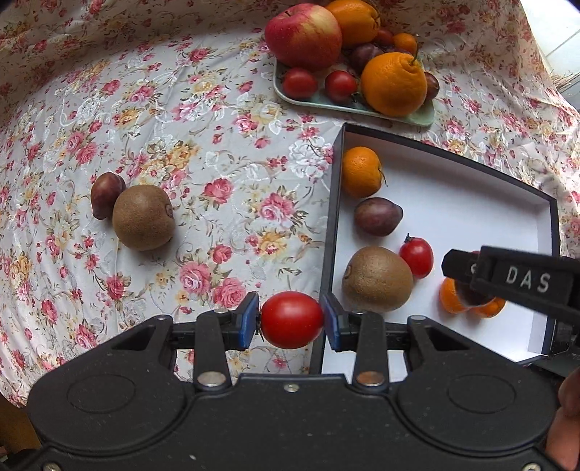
Not the pixel distance, the real one: how far is the spot at pixel (199, 365) from the spot at pixel (79, 107)? Answer: approximately 0.338 m
Looking at this photo, what's the depth of the spot at pixel (456, 132)? Answer: approximately 0.271 m
Is the spot at pixel (199, 365) more in the foreground than the spot at pixel (193, 59)? (Y/N) Answer: Y
Range to the spot at pixel (419, 59)? Answer: approximately 0.273 m
